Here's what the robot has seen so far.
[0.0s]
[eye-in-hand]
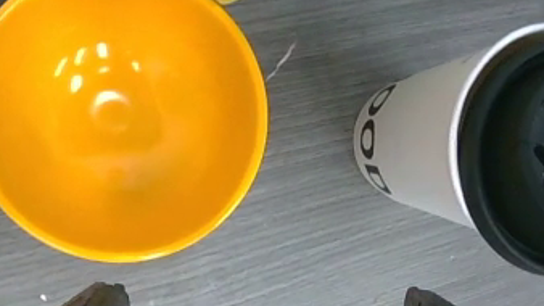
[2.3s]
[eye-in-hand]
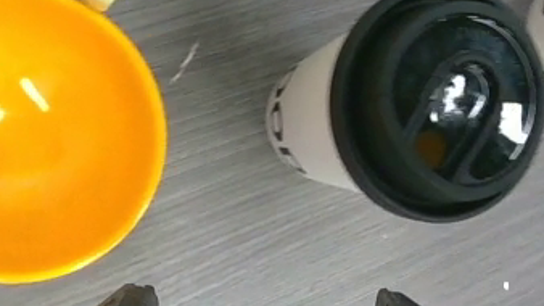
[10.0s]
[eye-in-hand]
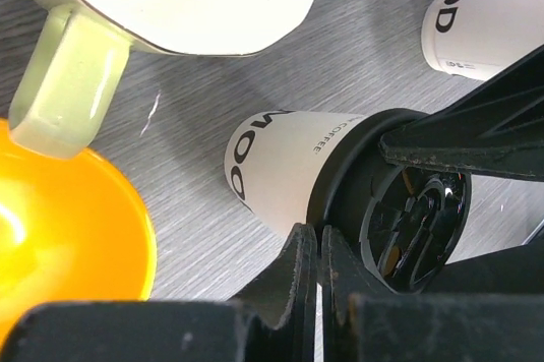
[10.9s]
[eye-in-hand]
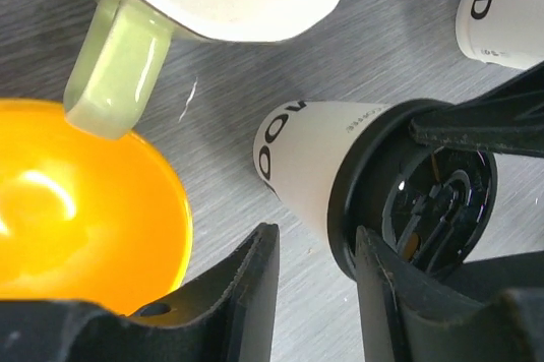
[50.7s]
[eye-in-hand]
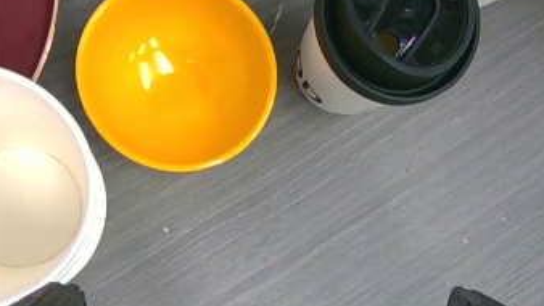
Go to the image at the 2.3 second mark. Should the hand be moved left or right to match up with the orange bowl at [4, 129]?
left
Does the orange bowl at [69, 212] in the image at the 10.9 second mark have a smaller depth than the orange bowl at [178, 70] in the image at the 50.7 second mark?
yes
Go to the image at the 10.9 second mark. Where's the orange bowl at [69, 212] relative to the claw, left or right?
left
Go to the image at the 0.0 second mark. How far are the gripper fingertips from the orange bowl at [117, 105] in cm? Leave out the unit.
15.0
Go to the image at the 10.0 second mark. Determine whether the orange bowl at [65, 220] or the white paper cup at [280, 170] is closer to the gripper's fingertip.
white paper cup
